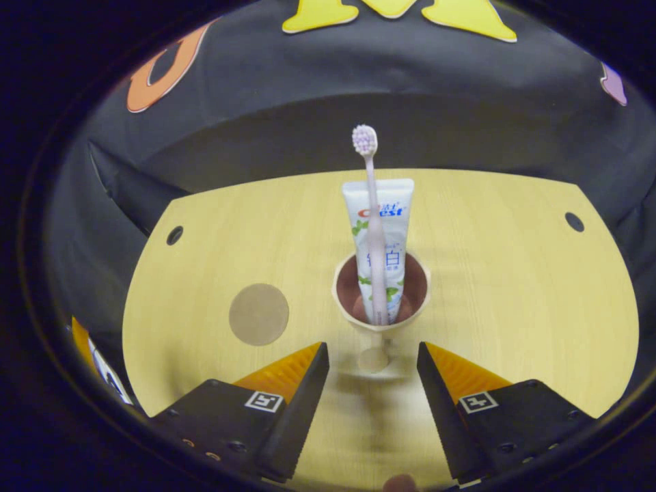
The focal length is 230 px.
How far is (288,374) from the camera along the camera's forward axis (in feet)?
0.327

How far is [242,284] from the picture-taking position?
0.299m

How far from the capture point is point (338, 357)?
20.4cm

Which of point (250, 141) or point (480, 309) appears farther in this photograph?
point (250, 141)

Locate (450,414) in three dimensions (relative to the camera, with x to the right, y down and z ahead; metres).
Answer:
(0.046, 0.077, 0.055)

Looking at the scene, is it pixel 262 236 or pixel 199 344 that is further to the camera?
pixel 262 236

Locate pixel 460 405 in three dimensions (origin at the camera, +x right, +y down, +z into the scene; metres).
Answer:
(0.047, 0.067, 0.052)

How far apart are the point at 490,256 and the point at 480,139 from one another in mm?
278

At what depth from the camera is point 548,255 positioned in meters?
0.208

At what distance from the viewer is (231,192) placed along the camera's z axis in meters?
0.492

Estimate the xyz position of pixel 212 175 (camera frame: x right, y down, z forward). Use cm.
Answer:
(-29.9, -20.6, 49.7)

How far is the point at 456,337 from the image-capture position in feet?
0.592

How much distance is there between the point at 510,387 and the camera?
5.1cm

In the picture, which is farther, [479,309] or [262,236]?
[262,236]

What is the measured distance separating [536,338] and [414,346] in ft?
0.496

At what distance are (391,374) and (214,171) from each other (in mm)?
580

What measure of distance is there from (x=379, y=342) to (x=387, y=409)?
8.3cm

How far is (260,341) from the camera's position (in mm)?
234

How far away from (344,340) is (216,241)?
0.310 m

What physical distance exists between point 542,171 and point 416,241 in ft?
1.435

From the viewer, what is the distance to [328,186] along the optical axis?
0.396 m
